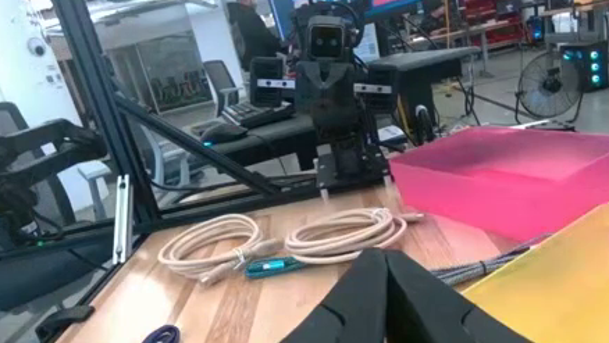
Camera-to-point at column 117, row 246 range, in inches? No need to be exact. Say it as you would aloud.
Twenty-six inches.
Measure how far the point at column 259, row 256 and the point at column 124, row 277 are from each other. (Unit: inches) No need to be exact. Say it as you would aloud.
Seven inches.
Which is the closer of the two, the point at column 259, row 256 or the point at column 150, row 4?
The point at column 259, row 256.
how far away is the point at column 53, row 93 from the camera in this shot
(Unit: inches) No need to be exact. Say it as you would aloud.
One hundred twenty-six inches.
